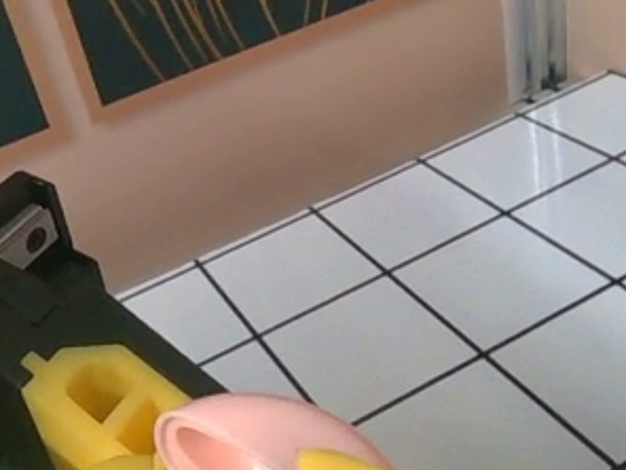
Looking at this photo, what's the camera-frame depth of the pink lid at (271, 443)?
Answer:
around 12.4 centimeters
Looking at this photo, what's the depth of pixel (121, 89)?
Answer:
around 62.6 centimeters
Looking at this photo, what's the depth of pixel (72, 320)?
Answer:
around 15.6 centimeters
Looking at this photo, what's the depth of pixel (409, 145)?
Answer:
around 78.6 centimeters
